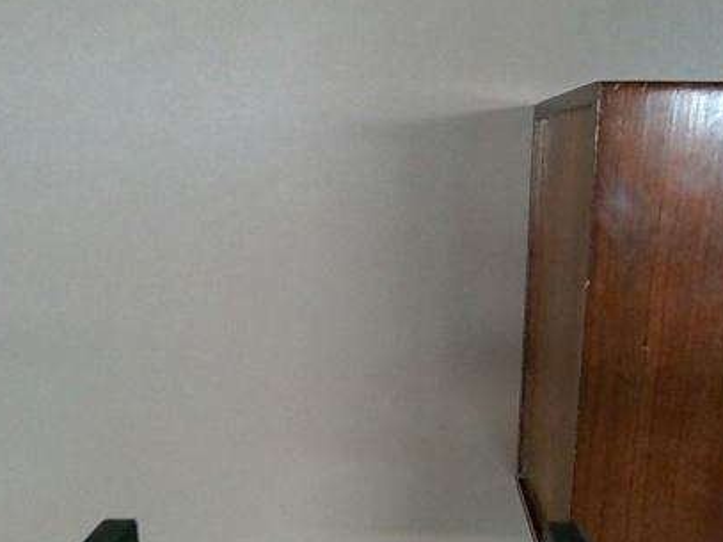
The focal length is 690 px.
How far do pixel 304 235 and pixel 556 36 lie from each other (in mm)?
273

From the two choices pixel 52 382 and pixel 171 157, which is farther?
pixel 52 382

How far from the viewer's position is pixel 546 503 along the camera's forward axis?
501 millimetres

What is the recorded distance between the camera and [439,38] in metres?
0.582

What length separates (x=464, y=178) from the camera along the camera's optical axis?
1.967 feet

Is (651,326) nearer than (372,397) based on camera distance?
Yes

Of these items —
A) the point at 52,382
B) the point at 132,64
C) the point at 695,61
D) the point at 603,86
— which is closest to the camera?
the point at 603,86

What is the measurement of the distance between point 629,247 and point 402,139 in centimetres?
26.0

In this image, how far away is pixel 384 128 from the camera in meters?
0.598

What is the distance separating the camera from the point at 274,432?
0.653m

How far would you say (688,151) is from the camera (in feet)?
1.243

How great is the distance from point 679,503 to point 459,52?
0.386 m

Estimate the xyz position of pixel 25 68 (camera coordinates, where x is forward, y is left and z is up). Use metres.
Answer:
(0.614, 0.292, 0.176)

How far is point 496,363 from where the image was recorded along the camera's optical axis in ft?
2.049

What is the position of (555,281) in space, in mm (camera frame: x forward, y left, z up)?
(489, -139, -8)

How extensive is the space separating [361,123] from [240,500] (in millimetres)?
377

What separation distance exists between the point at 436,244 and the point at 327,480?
0.250 meters

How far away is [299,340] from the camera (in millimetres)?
636

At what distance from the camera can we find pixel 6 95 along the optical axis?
62.0 centimetres

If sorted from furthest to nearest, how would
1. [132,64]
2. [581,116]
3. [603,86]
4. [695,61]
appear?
[132,64]
[695,61]
[581,116]
[603,86]

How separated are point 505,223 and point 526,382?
0.465 feet

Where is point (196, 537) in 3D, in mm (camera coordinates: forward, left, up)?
(678, 164, -265)

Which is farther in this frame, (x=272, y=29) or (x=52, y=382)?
(x=52, y=382)
